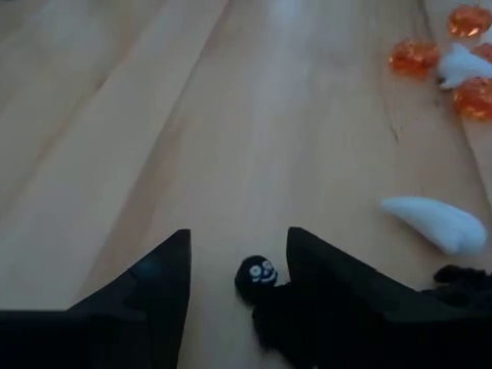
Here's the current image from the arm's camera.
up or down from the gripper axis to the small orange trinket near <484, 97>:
up
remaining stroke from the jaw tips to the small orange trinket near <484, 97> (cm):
6.4
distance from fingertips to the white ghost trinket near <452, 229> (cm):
7.2
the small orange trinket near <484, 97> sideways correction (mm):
119 to the right
